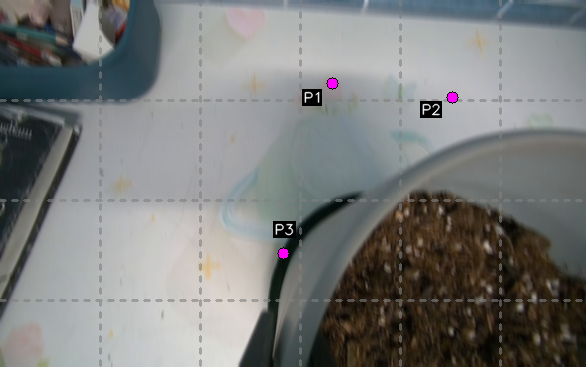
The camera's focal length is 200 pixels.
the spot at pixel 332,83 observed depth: 27.6 centimeters
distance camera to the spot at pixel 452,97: 28.4 centimeters
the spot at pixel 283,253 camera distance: 22.5 centimeters
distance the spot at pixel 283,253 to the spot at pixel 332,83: 21.6 centimeters
